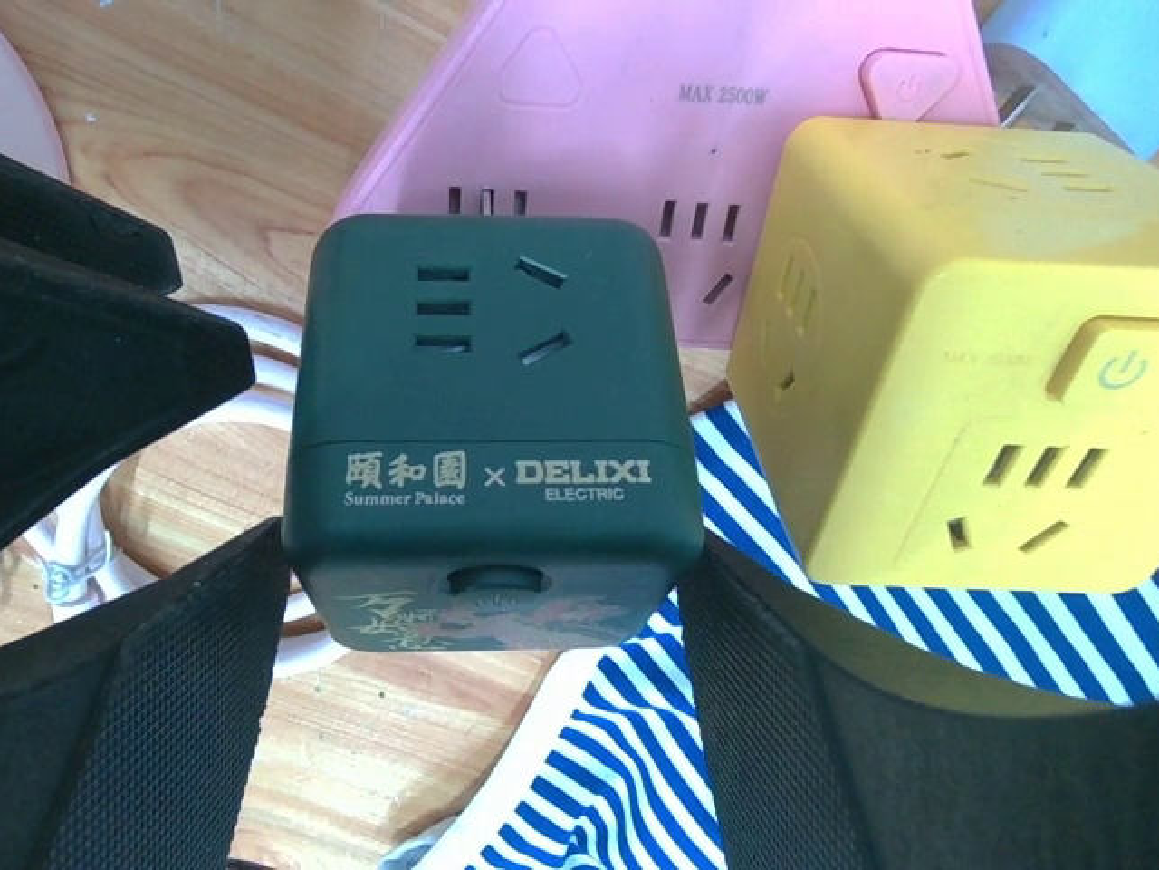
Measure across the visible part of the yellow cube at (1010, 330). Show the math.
Actual size: about 7.7 cm
Edges: (996, 586), (1022, 128)
Apparent size = sqrt((1022 - 996)^2 + (586 - 128)^2) = 459 px
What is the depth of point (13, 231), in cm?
11.9
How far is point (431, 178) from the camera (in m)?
0.147
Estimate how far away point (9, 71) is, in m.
0.162
